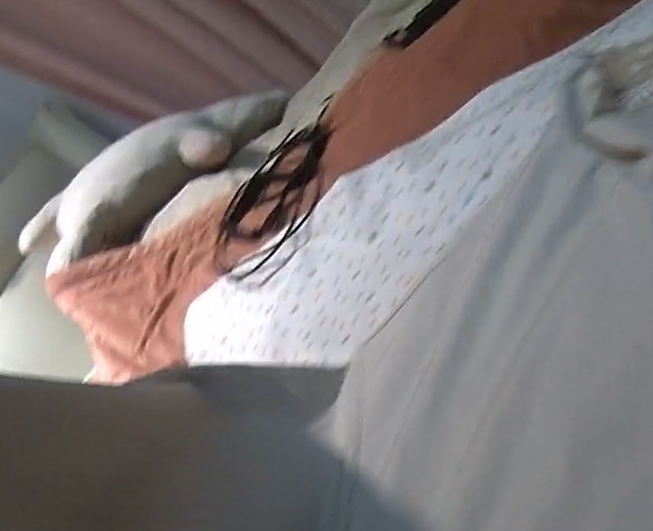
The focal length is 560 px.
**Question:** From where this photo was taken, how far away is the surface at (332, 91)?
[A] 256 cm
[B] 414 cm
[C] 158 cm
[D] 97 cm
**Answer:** [D] 97 cm

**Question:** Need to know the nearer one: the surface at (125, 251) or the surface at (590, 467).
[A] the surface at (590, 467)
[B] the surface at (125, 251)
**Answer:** [A] the surface at (590, 467)

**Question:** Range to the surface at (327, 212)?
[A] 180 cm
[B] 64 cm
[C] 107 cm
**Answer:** [B] 64 cm

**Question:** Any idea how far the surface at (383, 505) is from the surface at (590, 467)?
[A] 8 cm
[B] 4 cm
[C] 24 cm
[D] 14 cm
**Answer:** [D] 14 cm

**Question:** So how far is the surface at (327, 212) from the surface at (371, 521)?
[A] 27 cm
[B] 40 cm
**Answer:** [B] 40 cm

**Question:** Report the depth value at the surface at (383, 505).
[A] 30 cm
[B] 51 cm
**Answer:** [A] 30 cm

